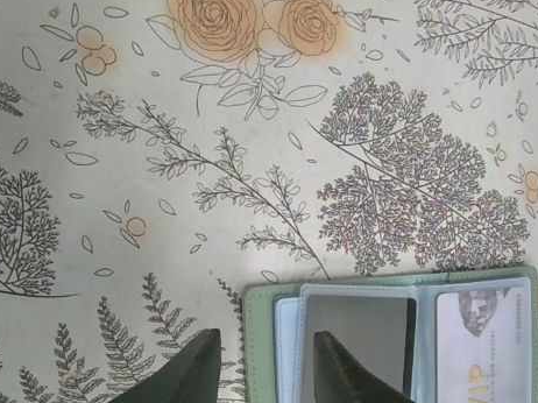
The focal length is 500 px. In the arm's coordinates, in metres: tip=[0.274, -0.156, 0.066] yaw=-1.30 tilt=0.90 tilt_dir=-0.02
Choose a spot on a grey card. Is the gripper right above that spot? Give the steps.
Grey card: at (369, 324)
Spot straight below the gripper: (219, 319)
Offset right in the picture: about 0.066 m
Offset up in the picture: about -0.004 m
Picture right, in the arm's axes = (cos(yaw), sin(yaw)) = (cos(-1.30), sin(-1.30)) = (0.267, -0.964)
Picture up, in the arm's axes = (-sin(yaw), cos(yaw)) = (0.964, 0.267)
Move = offset right * picture right + offset up * picture up = 0.066 * (0.267, -0.964) + (-0.004) * (0.964, 0.267) = (0.014, -0.065) m
New position = tip + move = (0.274, -0.156) + (0.014, -0.065) = (0.288, -0.221) m
Distance to move = sqrt(0.014^2 + (-0.065)^2) = 0.066 m
Lined up (within 0.02 m)? 0.066 >= 0.02, so no
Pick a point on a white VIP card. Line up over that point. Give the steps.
White VIP card: at (483, 316)
Spot straight below the gripper: (219, 319)
Offset right in the picture: about 0.126 m
Offset up in the picture: about -0.002 m
Picture right, in the arm's axes = (cos(yaw), sin(yaw)) = (cos(-1.30), sin(-1.30)) = (0.267, -0.964)
Picture up, in the arm's axes = (-sin(yaw), cos(yaw)) = (0.964, 0.267)
Move = offset right * picture right + offset up * picture up = 0.126 * (0.267, -0.964) + (-0.002) * (0.964, 0.267) = (0.032, -0.122) m
New position = tip + move = (0.274, -0.156) + (0.032, -0.122) = (0.306, -0.278) m
Distance to move = sqrt(0.032^2 + (-0.122)^2) = 0.126 m
Lined up before the move (within 0.02 m)? 0.126 >= 0.02, so no
